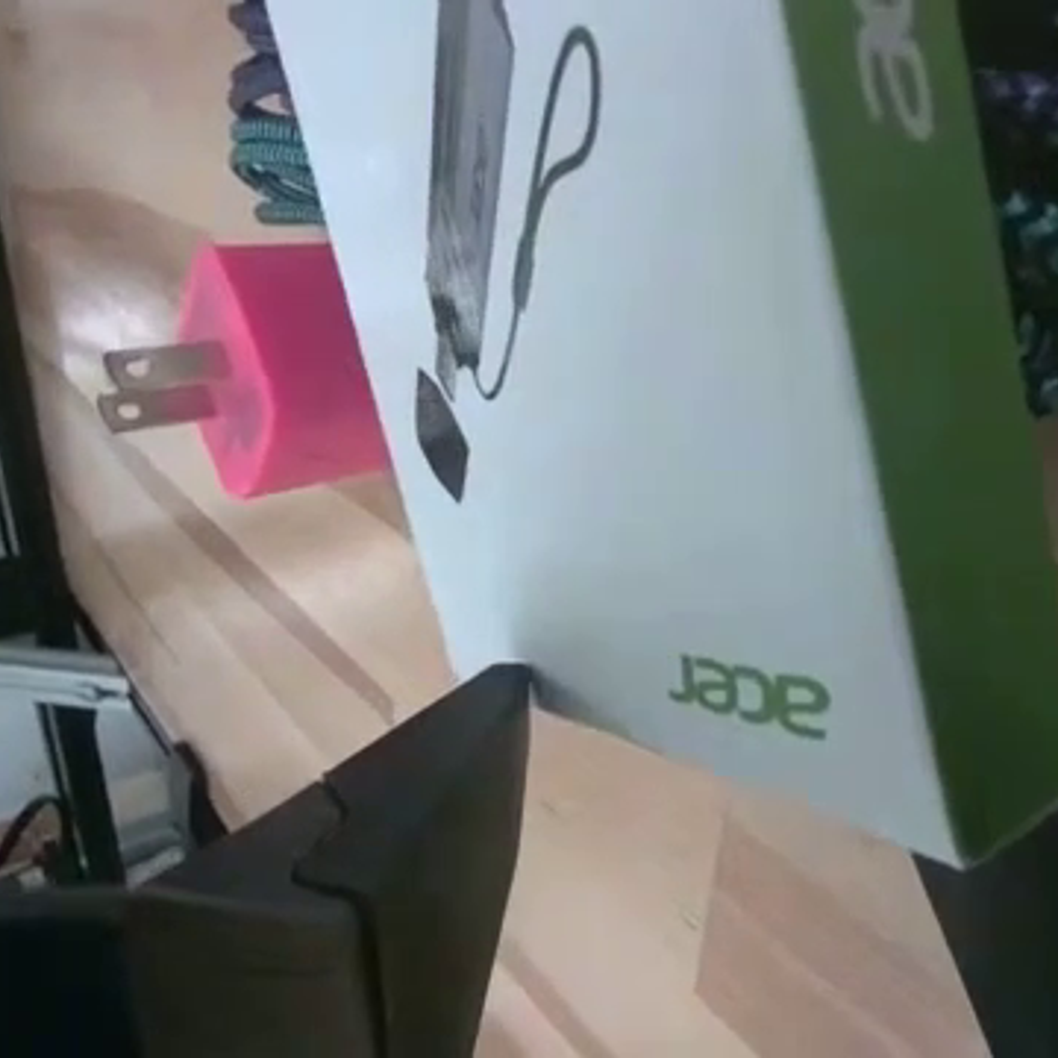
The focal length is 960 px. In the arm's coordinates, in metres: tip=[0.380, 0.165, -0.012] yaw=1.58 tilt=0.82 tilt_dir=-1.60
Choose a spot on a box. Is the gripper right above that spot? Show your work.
Box: pixel (656, 192)
Spot straight below the gripper: (713, 697)
Gap right in the picture ≈ 0.013 m, after correcting for the viewing angle (in raw pixels, the point is left of the landing spot)
Gap up in the picture ≈ 0.055 m
Picture right, in the arm's axes = (cos(yaw), sin(yaw)) = (cos(1.58), sin(1.58)) = (-0.009, 1.000)
Picture up, in the arm's axes = (-sin(yaw), cos(yaw)) = (-1.000, -0.009)
Move = gap right × picture right + gap up × picture up = 0.013 × (-0.009, 1.000) + 0.055 × (-1.000, -0.009) = (-0.055, 0.013) m
Goal = tip + move = (0.380, 0.165) + (-0.055, 0.013) = (0.325, 0.178) m
Length of the move = √((-0.055)² + 0.013²) = 0.057 m
Lined up (within 0.02 m)? 0.057 ≥ 0.02, so no
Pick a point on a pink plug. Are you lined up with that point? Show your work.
Pink plug: pixel (257, 377)
Spot straight below the gripper: (713, 697)
Gap right in the picture ≈ -0.073 m
Gap up in the picture ≈ 0.031 m
Picture right, in the arm's axes = (cos(yaw), sin(yaw)) = (cos(1.58), sin(1.58)) = (-0.009, 1.000)
Picture up, in the arm's axes = (-sin(yaw), cos(yaw)) = (-1.000, -0.009)
Move = gap right × picture right + gap up × picture up = -0.073 × (-0.009, 1.000) + 0.031 × (-1.000, -0.009) = (-0.030, -0.073) m
Goal = tip + move = (0.380, 0.165) + (-0.030, -0.073) = (0.350, 0.092) m
Length of the move = √((-0.030)² + (-0.073)²) = 0.079 m
Lined up (within 0.02 m)? 0.079 ≥ 0.02, so no
